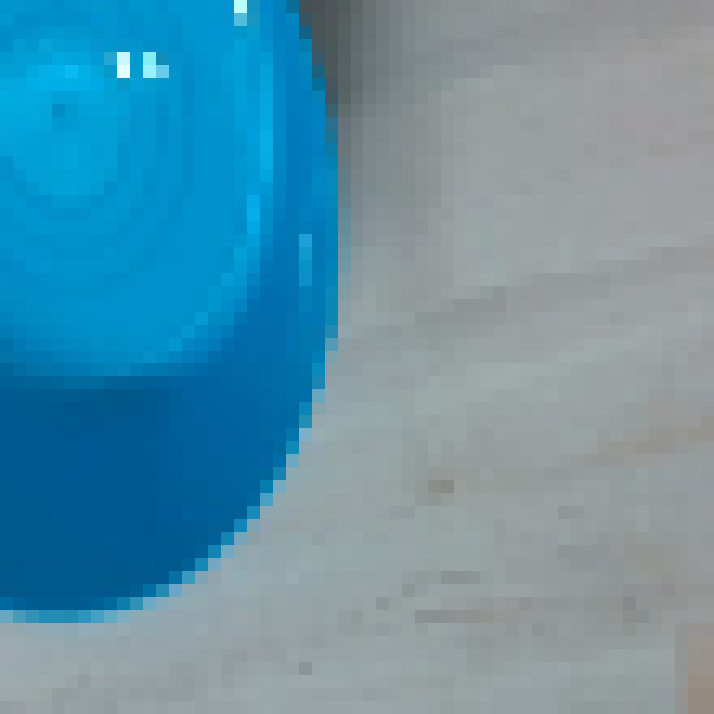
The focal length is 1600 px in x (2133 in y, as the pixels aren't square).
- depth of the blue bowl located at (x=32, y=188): 36.0cm
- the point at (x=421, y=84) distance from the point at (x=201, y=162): 5.0cm
